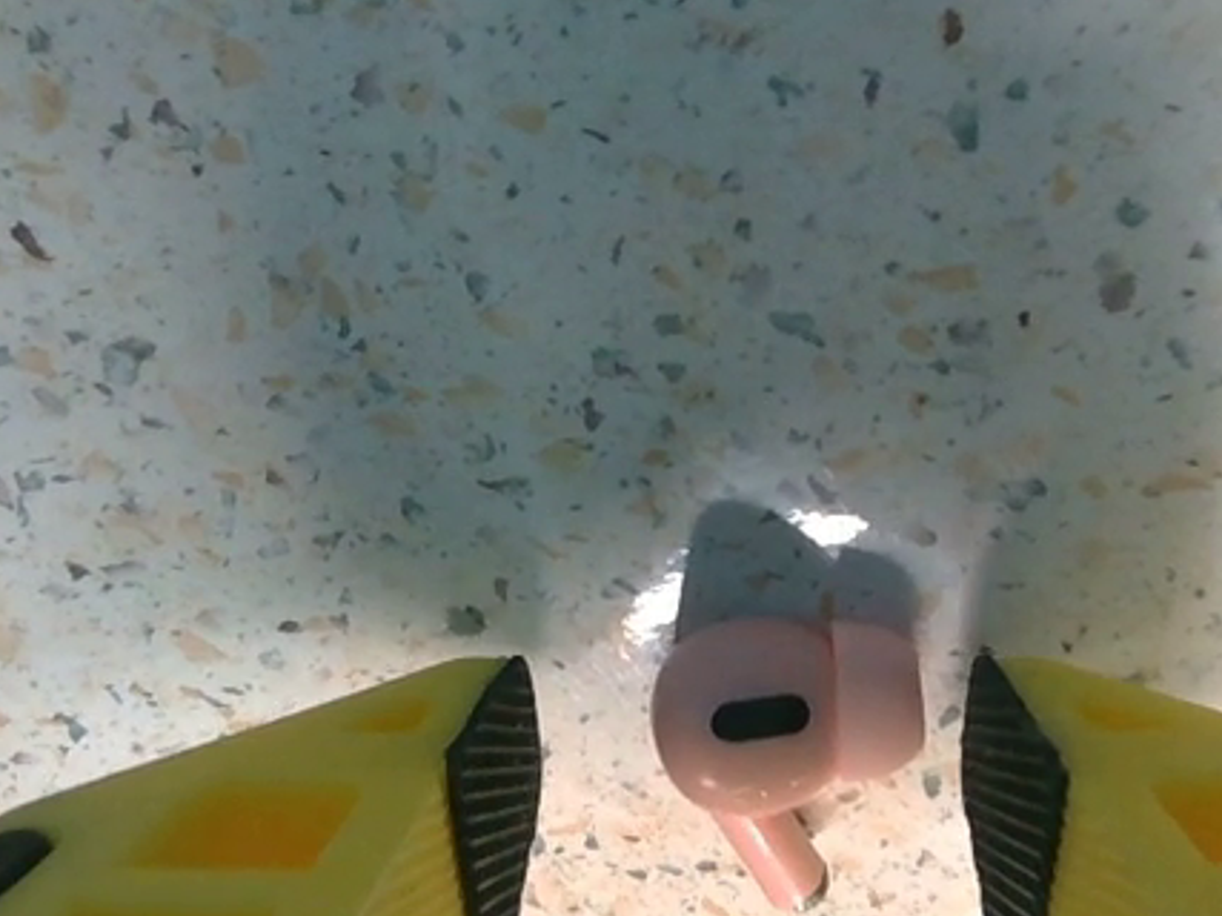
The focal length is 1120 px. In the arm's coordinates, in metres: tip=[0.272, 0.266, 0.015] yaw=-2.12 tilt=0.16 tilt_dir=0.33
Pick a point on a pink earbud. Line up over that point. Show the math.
Pink earbud: pixel (785, 702)
Where the gripper would land: (750, 716)
Error right in the image ≈ 0.003 m
Error up in the image ≈ 0.007 m
Image right, in the arm's axes = (cos(yaw), sin(yaw)) = (cos(-2.12), sin(-2.12)) = (-0.522, -0.853)
Image up, in the arm's axes = (-sin(yaw), cos(yaw)) = (0.853, -0.522)
Move = error right × image right + error up × image up = 0.003 × (-0.522, -0.853) + 0.007 × (0.853, -0.522) = (0.004, -0.006) m
Target = tip + move = (0.272, 0.266) + (0.004, -0.006) = (0.276, 0.260) m
Length of the move = √(0.004² + (-0.006)²) = 0.007 m
Lined up to begin with (within 0.02 m)? 0.007 < 0.02, so yes
